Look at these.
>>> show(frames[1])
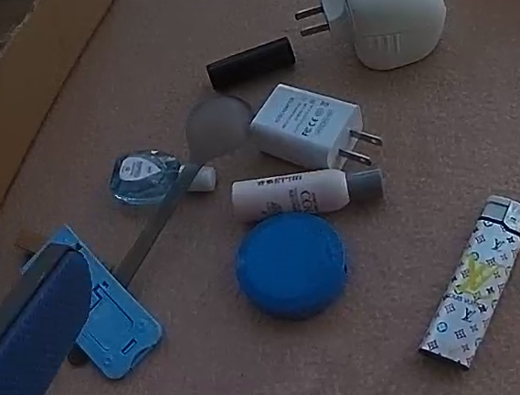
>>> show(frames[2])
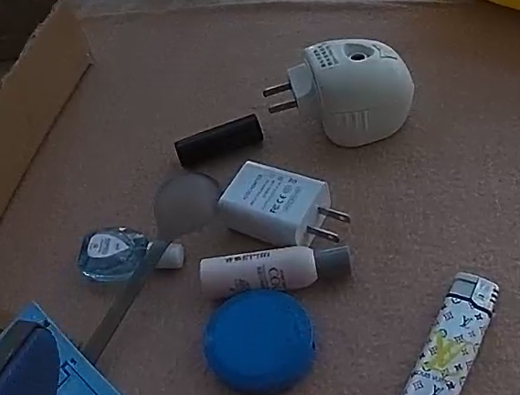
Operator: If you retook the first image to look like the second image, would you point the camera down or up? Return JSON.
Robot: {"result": "up"}
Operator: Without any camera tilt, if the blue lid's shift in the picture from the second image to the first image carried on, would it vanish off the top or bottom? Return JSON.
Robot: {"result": "top"}
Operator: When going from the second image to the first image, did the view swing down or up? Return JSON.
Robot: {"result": "down"}
